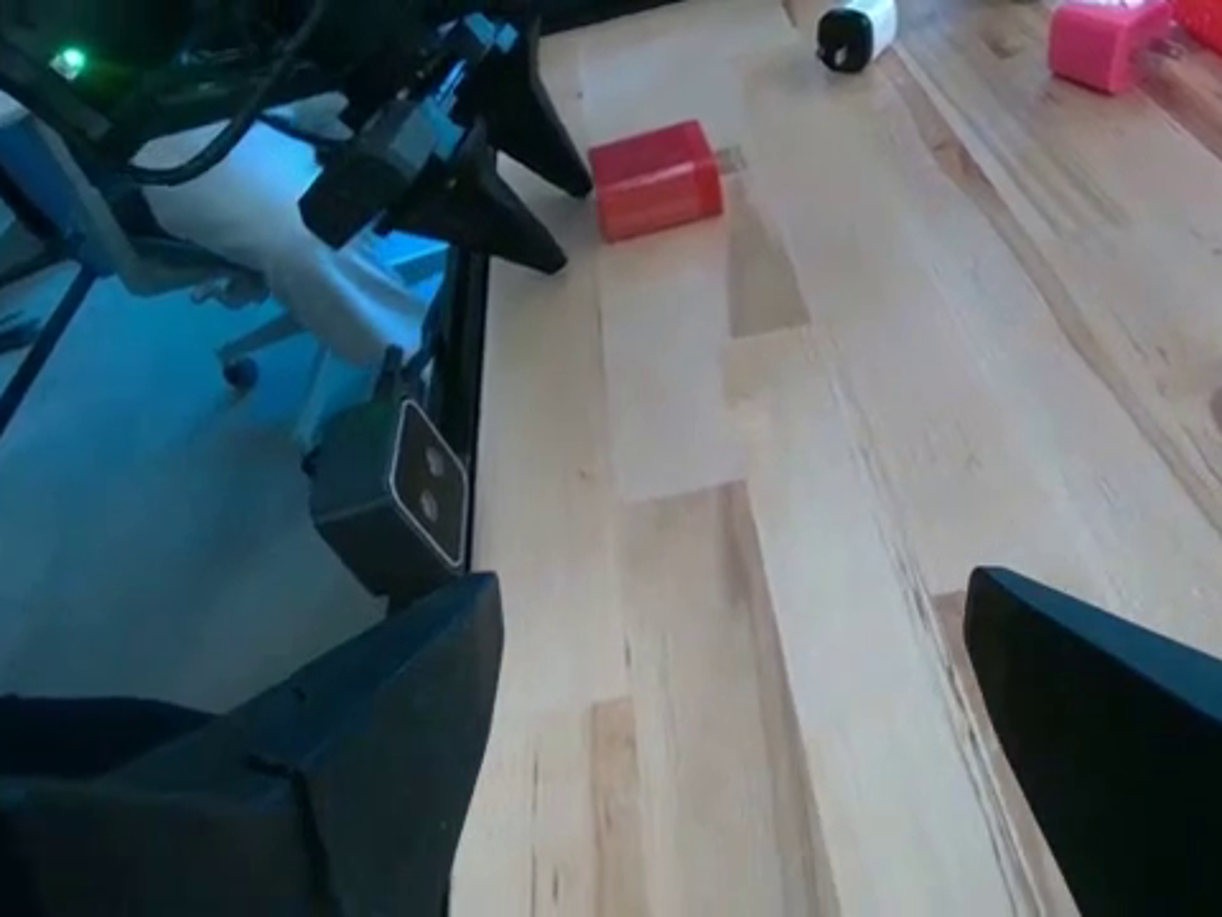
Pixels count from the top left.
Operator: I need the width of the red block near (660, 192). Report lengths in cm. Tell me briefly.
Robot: It measures about 5.4 cm.
